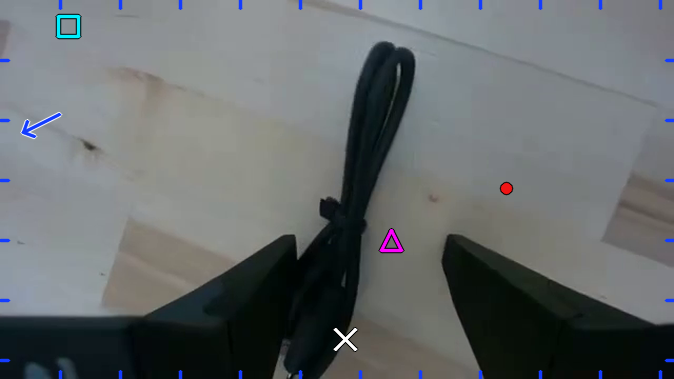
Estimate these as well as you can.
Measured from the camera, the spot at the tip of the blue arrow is 13.5 centimetres away.
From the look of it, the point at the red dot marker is 10.6 centimetres from the camera.
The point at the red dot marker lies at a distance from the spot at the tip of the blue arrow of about 18.4 centimetres.
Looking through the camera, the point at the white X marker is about 11.7 centimetres away.
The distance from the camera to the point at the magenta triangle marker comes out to 11.3 centimetres.
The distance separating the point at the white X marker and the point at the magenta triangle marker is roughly 3.9 centimetres.
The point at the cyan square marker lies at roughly 13.0 centimetres from the camera.
